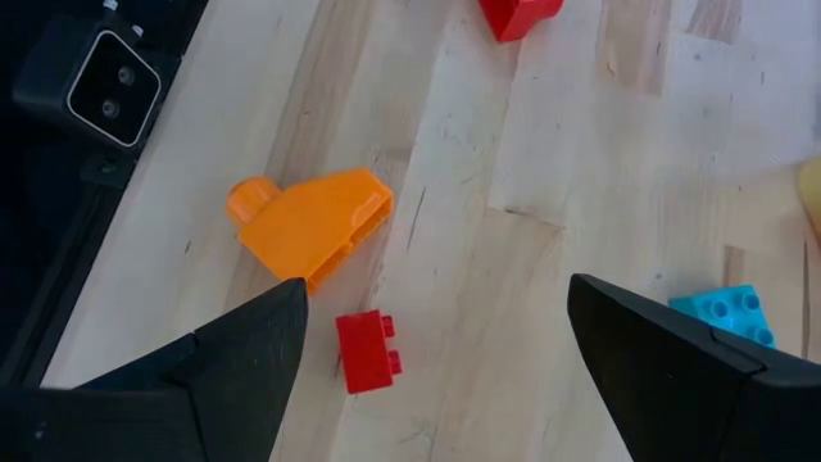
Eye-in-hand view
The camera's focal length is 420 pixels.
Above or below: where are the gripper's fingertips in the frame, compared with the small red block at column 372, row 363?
Above.
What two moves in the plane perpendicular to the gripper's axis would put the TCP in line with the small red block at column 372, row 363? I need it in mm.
Left by 26 mm, then down by 59 mm.
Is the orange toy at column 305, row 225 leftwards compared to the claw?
Yes.
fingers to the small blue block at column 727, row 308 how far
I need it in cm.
16.6 cm.
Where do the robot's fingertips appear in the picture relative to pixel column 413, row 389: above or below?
Above.
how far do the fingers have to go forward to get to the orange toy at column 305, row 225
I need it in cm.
8.0 cm.
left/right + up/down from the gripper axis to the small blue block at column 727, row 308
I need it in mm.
Right by 141 mm, then down by 48 mm.
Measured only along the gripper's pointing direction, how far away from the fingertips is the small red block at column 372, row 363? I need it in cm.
4.9 cm.
